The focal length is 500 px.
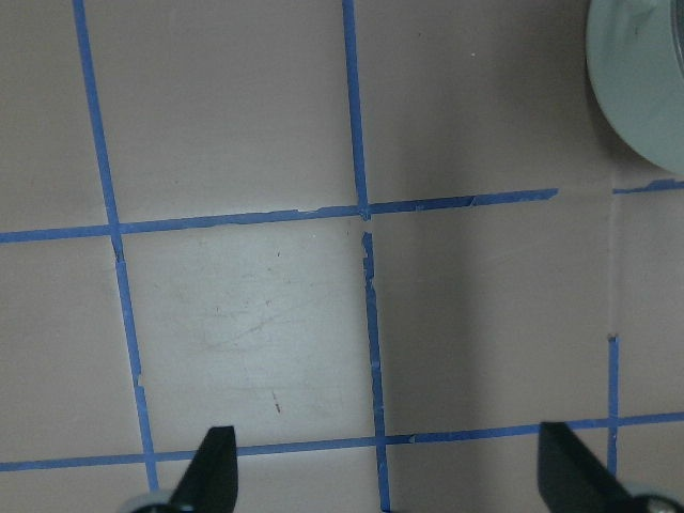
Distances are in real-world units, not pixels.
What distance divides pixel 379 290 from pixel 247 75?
23.1cm

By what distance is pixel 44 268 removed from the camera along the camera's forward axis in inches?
18.77

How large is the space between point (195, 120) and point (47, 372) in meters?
0.293

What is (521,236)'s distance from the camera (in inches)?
18.72

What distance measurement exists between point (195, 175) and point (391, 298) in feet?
0.715

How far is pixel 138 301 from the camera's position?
0.484m

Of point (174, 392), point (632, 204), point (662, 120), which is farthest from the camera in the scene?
point (174, 392)

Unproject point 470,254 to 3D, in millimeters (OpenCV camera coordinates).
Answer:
(115, 0, 478)

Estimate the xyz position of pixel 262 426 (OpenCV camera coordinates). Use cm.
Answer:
(-9.0, 17.5, 50.9)

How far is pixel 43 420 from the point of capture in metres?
0.509

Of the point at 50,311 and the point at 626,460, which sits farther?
the point at 626,460

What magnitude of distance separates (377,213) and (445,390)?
19.3cm

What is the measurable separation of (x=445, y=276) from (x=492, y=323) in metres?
0.068

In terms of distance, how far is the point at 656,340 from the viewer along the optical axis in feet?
1.631

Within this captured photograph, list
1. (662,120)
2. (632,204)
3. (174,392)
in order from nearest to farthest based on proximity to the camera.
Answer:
(662,120), (632,204), (174,392)

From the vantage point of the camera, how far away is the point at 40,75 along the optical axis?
0.440 metres

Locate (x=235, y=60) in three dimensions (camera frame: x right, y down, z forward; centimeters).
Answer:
(-10.1, -17.1, 44.0)

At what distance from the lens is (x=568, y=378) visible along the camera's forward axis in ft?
1.653

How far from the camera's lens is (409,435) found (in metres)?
0.513

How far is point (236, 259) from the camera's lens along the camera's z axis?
476mm

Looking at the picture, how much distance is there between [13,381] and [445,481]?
1.485ft

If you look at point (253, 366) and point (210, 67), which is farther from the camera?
point (253, 366)
